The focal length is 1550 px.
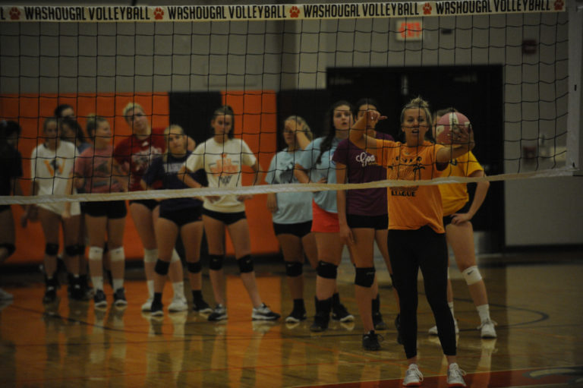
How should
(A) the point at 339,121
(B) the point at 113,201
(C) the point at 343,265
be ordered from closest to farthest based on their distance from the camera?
(A) the point at 339,121 < (B) the point at 113,201 < (C) the point at 343,265

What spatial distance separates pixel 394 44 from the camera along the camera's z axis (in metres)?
23.8

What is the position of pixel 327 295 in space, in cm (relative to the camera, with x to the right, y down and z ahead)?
(27, 77, 1180)

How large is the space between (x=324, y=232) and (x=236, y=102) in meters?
11.8

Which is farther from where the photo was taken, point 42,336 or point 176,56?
point 176,56

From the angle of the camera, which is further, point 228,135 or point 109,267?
point 109,267

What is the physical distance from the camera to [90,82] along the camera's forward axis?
23.4 m

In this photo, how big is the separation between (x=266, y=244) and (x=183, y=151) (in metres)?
9.89

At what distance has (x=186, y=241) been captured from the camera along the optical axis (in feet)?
45.9

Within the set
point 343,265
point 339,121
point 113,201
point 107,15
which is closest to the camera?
point 107,15

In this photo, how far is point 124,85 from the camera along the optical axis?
2311 cm

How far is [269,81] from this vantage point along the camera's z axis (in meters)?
24.0

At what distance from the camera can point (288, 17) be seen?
960 cm

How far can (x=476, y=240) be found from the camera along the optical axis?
25.1 meters

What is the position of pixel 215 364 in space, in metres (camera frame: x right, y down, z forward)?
(-0.49, 1.10, 9.96)

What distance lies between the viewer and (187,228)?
13.9 meters

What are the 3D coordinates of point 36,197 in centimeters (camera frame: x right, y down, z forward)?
(-152, 2, 926)

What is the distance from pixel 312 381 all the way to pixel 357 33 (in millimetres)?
14727

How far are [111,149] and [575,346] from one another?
254 inches

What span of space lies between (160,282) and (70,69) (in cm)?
940

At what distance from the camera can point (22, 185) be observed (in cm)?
2202

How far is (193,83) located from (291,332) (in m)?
11.6

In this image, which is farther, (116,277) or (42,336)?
(116,277)
